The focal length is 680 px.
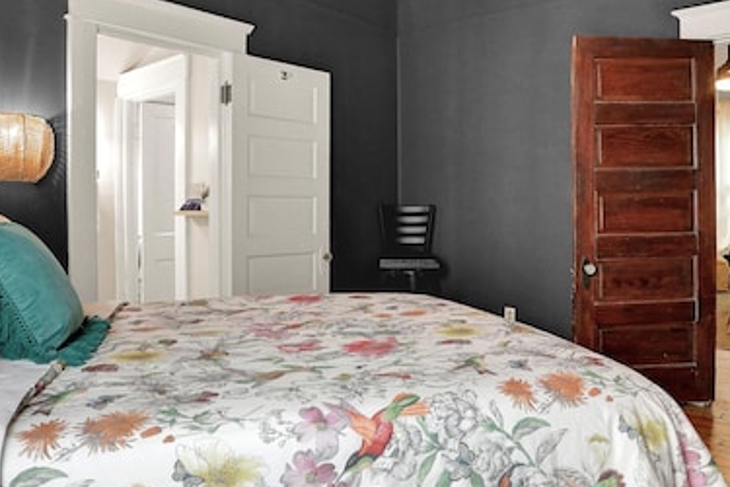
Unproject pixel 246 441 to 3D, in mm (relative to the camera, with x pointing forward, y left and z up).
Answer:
(1205, 208, -343)

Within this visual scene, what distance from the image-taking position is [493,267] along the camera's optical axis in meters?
4.92

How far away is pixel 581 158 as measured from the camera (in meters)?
3.76

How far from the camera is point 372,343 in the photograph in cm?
183

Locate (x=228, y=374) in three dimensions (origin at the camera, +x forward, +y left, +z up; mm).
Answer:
(1494, 298, -284)

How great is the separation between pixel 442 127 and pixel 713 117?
6.05ft

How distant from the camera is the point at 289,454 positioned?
4.00ft

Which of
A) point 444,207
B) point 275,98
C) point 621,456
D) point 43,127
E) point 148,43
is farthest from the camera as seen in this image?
point 444,207

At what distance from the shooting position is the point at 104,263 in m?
5.97

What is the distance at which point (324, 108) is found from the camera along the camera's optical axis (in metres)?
4.54

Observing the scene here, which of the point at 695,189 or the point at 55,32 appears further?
the point at 695,189

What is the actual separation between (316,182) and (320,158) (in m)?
0.16

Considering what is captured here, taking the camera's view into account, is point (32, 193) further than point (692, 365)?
No

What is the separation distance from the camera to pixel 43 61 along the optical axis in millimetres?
3054

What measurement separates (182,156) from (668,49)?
3.32 m

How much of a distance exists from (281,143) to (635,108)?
6.78 ft

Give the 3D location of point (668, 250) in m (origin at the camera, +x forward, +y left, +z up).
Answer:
(3.86, -1.67, -0.03)

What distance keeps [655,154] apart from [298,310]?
2.43 m

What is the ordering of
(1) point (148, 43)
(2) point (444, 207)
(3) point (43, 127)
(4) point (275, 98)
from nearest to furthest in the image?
1. (3) point (43, 127)
2. (1) point (148, 43)
3. (4) point (275, 98)
4. (2) point (444, 207)

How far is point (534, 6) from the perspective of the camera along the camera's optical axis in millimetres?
4594

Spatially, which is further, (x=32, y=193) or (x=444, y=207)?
(x=444, y=207)

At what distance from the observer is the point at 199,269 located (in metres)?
5.02

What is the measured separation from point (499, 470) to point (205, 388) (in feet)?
1.96
